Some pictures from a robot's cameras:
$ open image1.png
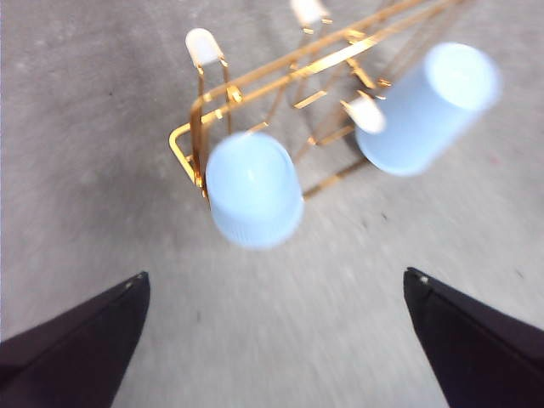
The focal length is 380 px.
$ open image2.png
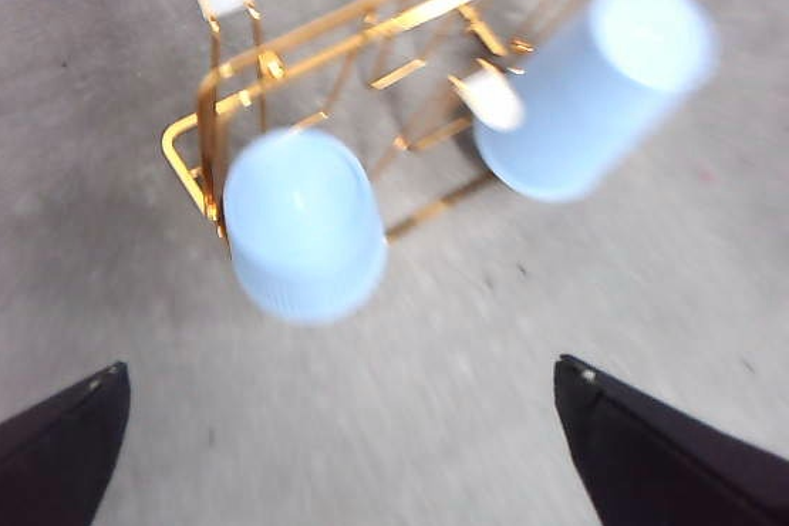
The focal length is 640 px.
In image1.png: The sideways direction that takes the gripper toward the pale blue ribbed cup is right.
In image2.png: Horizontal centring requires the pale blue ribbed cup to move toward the left.
